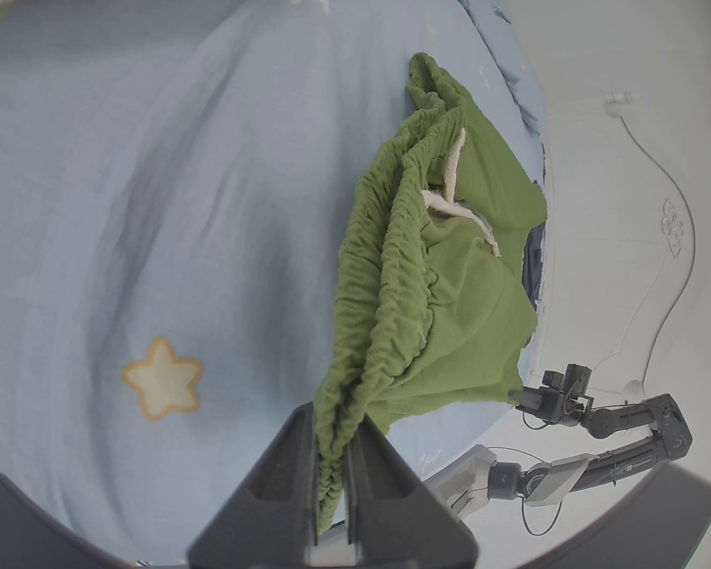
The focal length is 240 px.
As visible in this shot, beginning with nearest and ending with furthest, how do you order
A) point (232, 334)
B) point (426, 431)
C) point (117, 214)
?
point (117, 214) < point (232, 334) < point (426, 431)

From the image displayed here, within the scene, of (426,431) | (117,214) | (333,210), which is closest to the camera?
(117,214)

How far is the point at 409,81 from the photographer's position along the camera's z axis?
178mm

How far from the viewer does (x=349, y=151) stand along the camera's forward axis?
139 mm

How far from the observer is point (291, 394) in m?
0.125

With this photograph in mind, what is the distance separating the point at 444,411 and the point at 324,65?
13.91 inches

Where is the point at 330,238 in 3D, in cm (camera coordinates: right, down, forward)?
(-1.4, -2.6, 13.5)

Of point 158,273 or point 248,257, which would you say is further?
point 248,257

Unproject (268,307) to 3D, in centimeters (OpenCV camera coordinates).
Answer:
(-4.2, 1.1, 11.3)

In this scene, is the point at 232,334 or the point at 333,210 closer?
the point at 232,334

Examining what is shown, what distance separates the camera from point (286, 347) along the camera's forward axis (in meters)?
0.122

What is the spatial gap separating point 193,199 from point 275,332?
73 millimetres

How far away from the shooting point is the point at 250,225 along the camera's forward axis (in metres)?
0.103

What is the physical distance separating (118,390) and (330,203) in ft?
0.455

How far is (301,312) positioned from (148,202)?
0.089 meters

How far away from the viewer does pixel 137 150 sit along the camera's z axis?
0.211ft

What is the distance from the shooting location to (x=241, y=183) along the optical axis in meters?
0.098

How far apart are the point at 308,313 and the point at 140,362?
8.4 centimetres

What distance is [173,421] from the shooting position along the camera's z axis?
8.2 centimetres

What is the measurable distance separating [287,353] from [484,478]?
54.1cm

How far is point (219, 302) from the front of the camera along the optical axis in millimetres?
96

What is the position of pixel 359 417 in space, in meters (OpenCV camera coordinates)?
(0.002, 0.044, 0.074)

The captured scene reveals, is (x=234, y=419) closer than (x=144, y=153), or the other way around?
(x=144, y=153)
